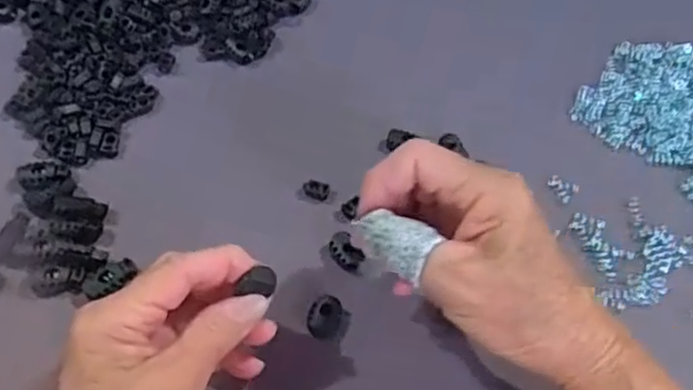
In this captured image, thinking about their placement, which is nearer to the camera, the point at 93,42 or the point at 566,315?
the point at 566,315

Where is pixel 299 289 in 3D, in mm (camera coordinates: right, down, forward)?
(-26, 51, 365)

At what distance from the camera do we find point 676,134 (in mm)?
456

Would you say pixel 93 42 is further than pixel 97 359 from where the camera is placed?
Yes

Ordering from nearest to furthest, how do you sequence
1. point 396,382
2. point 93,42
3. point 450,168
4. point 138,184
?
point 450,168 → point 396,382 → point 138,184 → point 93,42

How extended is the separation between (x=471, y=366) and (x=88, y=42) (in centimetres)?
32.7

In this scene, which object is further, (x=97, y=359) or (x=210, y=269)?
(x=210, y=269)

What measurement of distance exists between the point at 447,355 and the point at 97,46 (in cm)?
30.8

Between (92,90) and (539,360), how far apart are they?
31.9 centimetres

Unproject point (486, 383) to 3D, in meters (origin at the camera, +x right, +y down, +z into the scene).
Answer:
(0.074, 0.099, 0.354)

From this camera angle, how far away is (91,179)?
1.328 feet

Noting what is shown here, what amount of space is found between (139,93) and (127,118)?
0.070 feet

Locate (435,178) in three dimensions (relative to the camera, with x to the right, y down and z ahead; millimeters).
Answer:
(40, -7, 303)

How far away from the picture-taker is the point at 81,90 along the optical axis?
0.430 m

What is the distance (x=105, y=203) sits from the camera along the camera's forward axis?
39.4 centimetres

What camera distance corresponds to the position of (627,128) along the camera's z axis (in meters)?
0.460

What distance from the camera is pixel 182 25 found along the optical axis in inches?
18.80

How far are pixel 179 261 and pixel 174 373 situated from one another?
4.8cm

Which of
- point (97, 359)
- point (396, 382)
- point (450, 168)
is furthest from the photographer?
point (396, 382)

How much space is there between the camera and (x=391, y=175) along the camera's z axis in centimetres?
31.0

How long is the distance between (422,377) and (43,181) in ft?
0.790

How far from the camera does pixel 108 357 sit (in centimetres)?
26.9

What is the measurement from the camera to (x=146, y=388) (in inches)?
10.55
